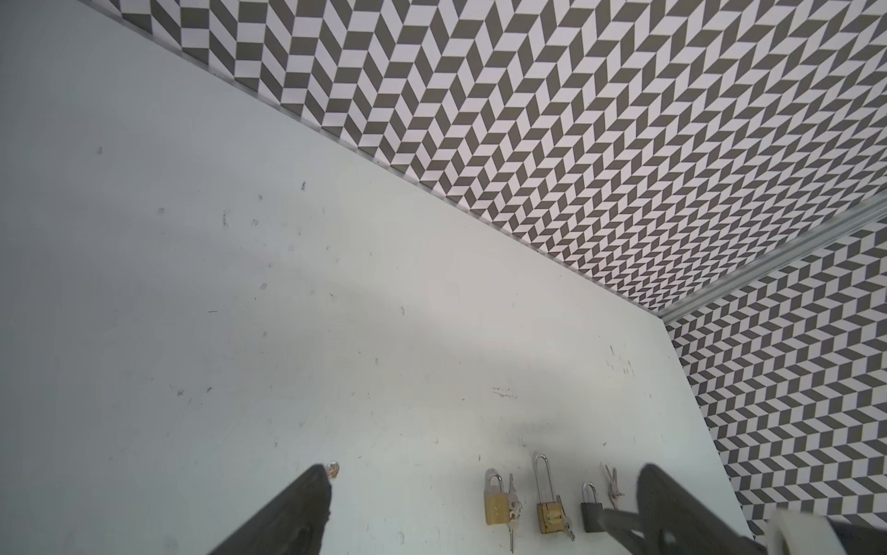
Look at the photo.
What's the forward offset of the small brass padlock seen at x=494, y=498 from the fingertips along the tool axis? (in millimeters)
133 millimeters.

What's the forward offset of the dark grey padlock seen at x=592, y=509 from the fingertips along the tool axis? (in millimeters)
168 millimeters.

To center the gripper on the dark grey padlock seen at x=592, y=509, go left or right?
Right.

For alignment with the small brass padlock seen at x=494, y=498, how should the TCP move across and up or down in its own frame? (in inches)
0.7 inches right, 8.3 inches down.

